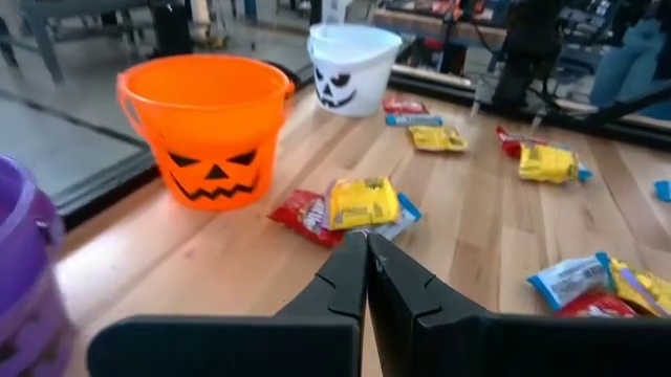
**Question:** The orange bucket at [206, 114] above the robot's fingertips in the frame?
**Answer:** Yes.

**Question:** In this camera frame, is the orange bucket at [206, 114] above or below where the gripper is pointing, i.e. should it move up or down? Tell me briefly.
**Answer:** Go up to aim at the orange bucket.

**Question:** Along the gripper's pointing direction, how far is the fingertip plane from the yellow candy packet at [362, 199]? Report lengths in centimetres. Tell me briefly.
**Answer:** Approx. 22.1 cm.

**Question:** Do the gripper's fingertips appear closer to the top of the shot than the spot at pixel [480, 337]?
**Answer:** Yes.

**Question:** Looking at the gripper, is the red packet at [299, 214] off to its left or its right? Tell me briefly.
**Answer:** That's left.

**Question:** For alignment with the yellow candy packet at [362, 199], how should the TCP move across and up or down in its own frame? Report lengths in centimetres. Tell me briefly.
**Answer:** Move the gripper 1.3 cm right and 6.8 cm down.

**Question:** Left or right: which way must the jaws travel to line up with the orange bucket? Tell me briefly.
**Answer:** Should be left.

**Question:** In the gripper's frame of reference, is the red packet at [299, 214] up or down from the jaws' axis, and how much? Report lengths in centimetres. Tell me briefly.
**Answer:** It's 7.7 cm down in the gripper's frame.

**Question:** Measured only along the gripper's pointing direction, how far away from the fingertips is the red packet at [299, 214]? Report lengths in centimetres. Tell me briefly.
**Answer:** Around 20.5 cm to go.

